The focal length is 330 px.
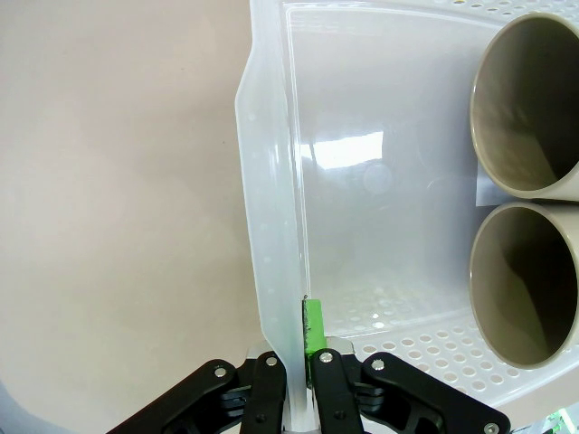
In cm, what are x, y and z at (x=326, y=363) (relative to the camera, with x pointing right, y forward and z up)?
(1.2, 9.8, -4.6)

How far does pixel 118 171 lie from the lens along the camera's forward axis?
19.5 cm

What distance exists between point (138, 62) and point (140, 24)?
2.6 centimetres

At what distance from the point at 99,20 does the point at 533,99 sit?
27.9cm

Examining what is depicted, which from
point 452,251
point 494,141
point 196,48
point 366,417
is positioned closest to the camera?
point 366,417

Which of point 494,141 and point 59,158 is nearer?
point 494,141

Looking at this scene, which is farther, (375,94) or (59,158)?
(59,158)

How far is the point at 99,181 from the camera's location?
0.198m

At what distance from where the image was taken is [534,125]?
0.481 ft

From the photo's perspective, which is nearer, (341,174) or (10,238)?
(341,174)

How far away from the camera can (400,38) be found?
0.509 feet

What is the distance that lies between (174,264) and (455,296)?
19.2 centimetres

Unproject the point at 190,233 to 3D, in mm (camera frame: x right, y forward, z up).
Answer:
(-63, 203, -8)

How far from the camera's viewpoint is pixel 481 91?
141 mm

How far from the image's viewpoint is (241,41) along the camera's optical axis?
6.65 inches

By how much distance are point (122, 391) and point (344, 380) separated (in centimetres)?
26.4

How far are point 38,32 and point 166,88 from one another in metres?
0.137

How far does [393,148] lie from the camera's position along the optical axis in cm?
17.3

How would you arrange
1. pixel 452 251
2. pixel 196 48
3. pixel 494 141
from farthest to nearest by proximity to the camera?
1. pixel 452 251
2. pixel 196 48
3. pixel 494 141

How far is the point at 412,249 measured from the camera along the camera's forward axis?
19.4 centimetres

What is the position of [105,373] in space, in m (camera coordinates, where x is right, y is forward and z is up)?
(-0.170, 0.248, -0.141)

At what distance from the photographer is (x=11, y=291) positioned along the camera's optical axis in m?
0.233

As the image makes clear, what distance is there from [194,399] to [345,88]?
0.160 meters
